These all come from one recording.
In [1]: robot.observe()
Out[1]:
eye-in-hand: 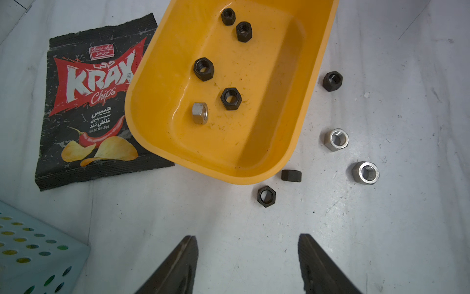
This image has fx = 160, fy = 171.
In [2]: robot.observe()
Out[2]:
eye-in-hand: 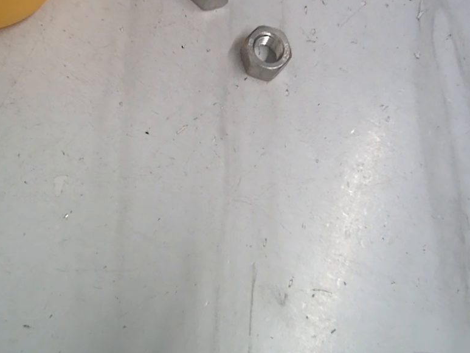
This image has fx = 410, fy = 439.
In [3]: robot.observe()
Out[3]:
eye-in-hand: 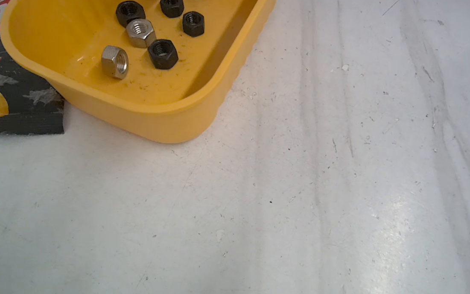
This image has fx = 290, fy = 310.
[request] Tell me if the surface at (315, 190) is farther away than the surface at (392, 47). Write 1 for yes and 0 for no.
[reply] 0
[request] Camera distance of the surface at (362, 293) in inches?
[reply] about 7.9in
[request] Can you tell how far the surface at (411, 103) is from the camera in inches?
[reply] about 10.9in
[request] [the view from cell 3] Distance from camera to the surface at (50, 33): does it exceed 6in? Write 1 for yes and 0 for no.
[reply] 1
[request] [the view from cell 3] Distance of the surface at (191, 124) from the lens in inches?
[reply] about 8.5in
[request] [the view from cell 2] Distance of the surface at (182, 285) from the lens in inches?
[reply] about 7.6in
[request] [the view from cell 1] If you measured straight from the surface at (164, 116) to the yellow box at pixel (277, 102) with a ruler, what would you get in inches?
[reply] about 5.5in
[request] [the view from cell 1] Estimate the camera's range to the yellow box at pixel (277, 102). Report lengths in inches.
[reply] about 8.3in
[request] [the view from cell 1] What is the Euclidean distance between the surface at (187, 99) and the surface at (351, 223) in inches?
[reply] about 9.6in
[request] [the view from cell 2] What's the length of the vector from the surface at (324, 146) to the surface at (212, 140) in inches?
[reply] about 2.4in
